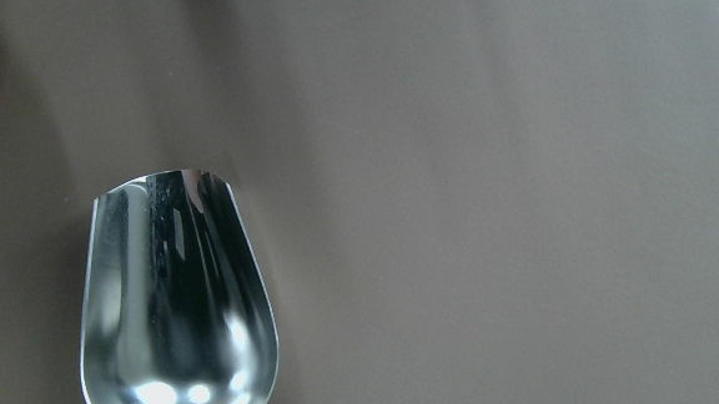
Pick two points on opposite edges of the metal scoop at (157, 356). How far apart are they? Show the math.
True size: about 9.7 cm
Edge pixels: (81, 356), (277, 356)
Size in the image = 277 - 81 = 196 px
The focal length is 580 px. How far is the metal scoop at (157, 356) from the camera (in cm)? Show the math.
Depth = focal length * true size / size in the image = 580 * 9.7 / 196 = 28.7 cm
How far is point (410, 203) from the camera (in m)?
0.334
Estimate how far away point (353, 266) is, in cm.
33.4
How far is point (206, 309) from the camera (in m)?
0.310
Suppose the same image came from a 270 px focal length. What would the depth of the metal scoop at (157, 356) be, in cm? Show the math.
Depth = focal length * true size / size in the image = 270 * 9.7 / 196 = 13.4 cm
